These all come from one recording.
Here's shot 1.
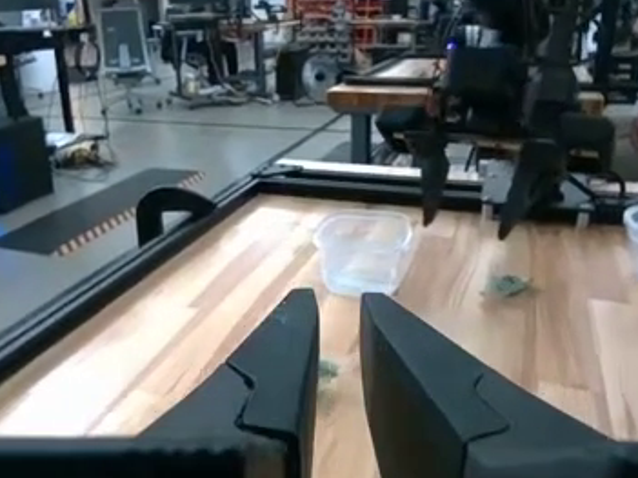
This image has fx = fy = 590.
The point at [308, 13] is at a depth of 539 cm.
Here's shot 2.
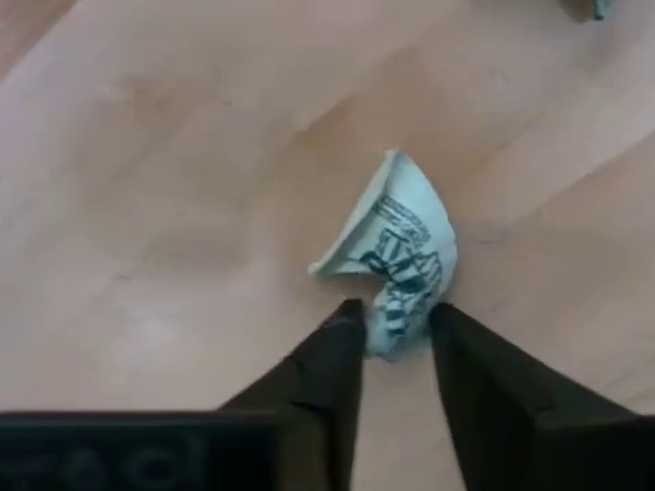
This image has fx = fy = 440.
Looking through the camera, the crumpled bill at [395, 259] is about 9 cm away.
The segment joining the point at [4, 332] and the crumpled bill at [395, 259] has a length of 10 cm.
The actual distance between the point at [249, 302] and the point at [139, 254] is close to 3 cm.
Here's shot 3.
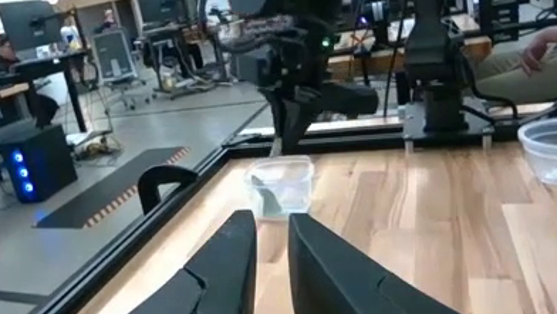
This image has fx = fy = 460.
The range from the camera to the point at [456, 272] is 43 cm.
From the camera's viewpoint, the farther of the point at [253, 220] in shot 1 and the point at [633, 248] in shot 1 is the point at [253, 220] in shot 1.
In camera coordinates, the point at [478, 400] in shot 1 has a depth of 7 cm.
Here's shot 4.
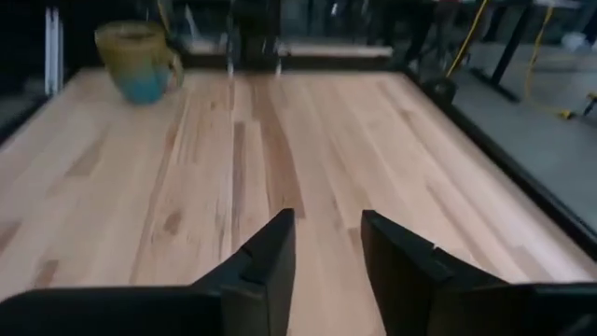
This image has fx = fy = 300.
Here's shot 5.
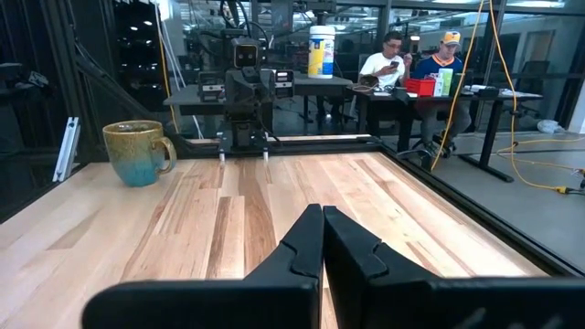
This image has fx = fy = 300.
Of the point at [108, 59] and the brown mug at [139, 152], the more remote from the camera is the point at [108, 59].
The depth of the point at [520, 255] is 39 cm.
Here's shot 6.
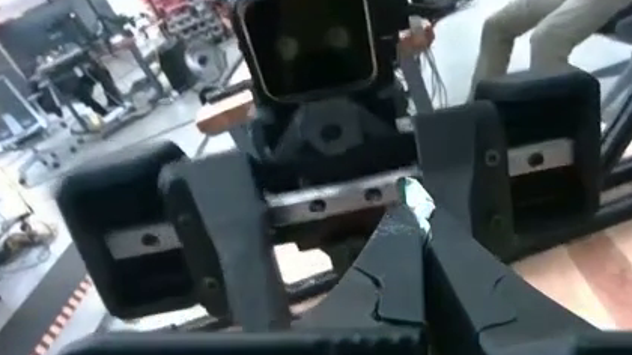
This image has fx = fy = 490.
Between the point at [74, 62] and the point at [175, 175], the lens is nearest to the point at [175, 175].
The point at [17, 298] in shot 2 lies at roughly 11 cm from the camera.
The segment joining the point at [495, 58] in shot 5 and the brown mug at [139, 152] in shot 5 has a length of 428 cm.
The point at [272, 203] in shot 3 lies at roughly 59 cm from the camera.
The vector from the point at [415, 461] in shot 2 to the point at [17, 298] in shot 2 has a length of 11 cm.
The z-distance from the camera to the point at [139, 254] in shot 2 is 11 cm.
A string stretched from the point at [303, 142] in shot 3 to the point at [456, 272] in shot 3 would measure 42 cm.
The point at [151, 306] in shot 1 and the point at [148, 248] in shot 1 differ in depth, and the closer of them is the point at [151, 306] in shot 1.
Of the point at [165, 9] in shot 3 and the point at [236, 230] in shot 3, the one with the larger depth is the point at [165, 9] in shot 3.
